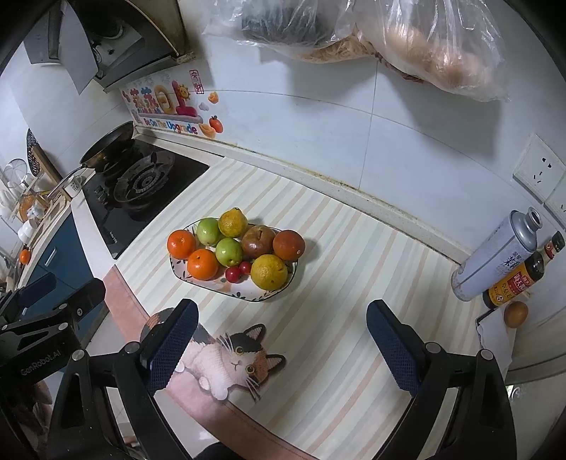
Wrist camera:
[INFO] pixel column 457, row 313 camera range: 32.4 cm
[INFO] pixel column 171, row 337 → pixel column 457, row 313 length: 48.8 cm
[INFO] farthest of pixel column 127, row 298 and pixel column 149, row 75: Pixel column 149, row 75
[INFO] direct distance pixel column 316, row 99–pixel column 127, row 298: 59.1 cm
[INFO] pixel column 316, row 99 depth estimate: 34.0 cm
